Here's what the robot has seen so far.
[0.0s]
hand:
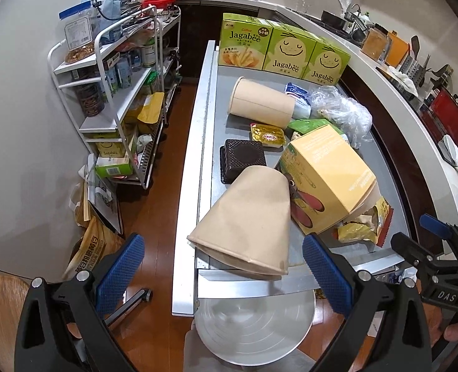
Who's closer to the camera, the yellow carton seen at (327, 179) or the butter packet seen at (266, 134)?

the yellow carton

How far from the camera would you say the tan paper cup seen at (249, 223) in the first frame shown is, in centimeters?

15.2 cm

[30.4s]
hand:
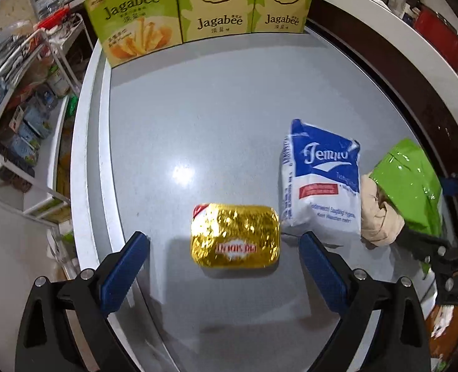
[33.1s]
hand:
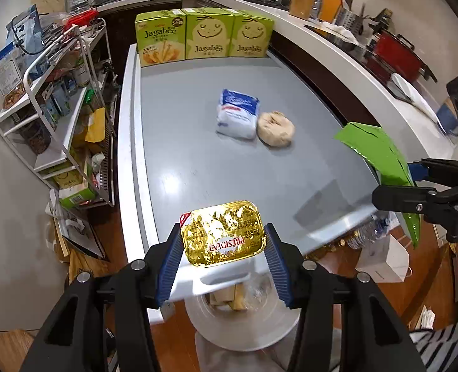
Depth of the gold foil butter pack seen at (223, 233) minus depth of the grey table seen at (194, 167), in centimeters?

-11.6 cm

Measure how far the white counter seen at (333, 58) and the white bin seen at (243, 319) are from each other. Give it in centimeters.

65.1 cm

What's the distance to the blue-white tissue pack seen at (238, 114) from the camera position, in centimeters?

23.7 cm

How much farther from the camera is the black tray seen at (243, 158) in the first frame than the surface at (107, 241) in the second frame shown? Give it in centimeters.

10.8 cm

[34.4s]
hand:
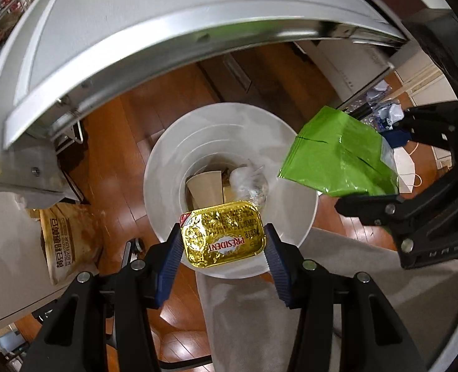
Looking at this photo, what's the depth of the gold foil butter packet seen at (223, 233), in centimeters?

10.8 cm

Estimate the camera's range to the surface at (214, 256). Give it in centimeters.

10.3 cm

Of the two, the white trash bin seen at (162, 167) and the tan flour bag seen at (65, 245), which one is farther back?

the tan flour bag

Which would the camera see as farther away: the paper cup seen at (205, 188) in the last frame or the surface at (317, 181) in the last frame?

the paper cup seen at (205, 188) in the last frame

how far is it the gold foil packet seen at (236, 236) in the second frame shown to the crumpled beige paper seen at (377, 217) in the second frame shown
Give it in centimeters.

9.7 cm

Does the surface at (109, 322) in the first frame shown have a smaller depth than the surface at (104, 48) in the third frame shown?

yes

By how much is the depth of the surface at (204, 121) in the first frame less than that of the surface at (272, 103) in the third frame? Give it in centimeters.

6.8 cm

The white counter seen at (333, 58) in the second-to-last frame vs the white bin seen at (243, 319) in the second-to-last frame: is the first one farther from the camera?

no

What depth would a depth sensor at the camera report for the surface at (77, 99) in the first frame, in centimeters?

44.9 cm

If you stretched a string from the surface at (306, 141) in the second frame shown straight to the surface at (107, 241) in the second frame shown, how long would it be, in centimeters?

14.4 cm

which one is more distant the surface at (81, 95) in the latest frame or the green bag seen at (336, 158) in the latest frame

the green bag seen at (336, 158) in the latest frame

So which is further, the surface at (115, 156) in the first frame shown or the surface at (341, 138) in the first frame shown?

the surface at (115, 156) in the first frame shown

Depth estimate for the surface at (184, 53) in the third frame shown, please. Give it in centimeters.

33.7 cm

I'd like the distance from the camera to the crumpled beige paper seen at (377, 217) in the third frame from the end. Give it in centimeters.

10.0 cm

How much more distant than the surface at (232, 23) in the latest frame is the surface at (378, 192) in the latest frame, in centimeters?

4.6 cm

